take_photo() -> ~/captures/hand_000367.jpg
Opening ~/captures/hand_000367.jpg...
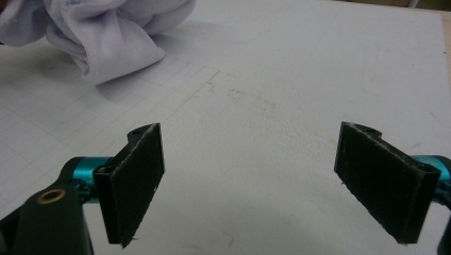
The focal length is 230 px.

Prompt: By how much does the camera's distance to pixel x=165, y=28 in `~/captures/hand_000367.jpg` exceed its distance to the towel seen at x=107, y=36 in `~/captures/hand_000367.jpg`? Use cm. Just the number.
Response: 7.8

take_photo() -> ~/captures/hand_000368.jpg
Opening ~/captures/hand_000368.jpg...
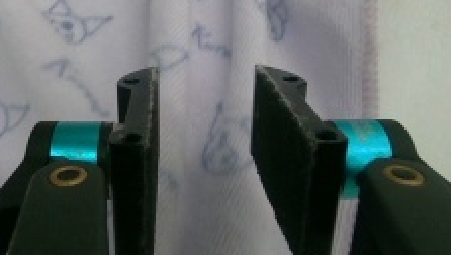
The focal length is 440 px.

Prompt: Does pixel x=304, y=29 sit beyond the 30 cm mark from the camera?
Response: no

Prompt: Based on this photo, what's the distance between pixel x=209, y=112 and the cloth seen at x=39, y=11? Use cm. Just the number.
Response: 8.6

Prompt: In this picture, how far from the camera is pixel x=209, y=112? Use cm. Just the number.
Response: 15.1

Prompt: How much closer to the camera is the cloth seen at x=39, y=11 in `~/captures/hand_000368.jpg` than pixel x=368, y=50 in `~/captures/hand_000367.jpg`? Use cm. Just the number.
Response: 8.2

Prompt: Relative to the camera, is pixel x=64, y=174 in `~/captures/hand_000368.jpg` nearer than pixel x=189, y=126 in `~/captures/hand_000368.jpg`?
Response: yes

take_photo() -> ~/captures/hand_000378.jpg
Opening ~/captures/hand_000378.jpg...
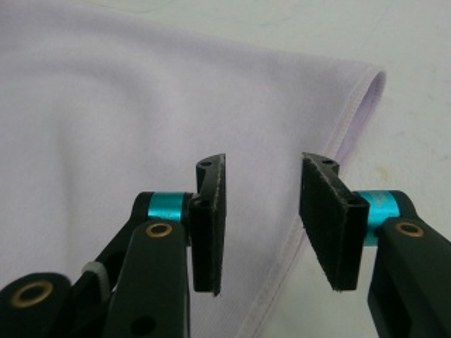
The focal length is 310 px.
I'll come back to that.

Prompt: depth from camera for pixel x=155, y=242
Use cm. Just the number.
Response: 6.7

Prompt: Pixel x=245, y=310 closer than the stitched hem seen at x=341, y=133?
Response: yes

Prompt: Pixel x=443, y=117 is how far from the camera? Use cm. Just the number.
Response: 18.3

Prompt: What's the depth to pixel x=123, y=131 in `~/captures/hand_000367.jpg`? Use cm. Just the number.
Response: 18.5

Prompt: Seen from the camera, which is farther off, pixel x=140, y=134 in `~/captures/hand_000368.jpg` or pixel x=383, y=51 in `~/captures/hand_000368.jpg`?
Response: pixel x=383, y=51 in `~/captures/hand_000368.jpg`

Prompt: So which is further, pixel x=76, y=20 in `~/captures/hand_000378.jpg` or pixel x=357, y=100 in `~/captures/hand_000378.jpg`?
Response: pixel x=76, y=20 in `~/captures/hand_000378.jpg`

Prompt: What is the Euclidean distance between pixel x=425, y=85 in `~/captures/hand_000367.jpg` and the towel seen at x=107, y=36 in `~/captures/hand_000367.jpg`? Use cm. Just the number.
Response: 28.8

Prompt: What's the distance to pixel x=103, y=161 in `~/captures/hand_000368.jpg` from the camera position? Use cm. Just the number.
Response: 7.8

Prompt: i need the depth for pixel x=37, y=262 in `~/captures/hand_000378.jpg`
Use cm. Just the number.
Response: 15.5

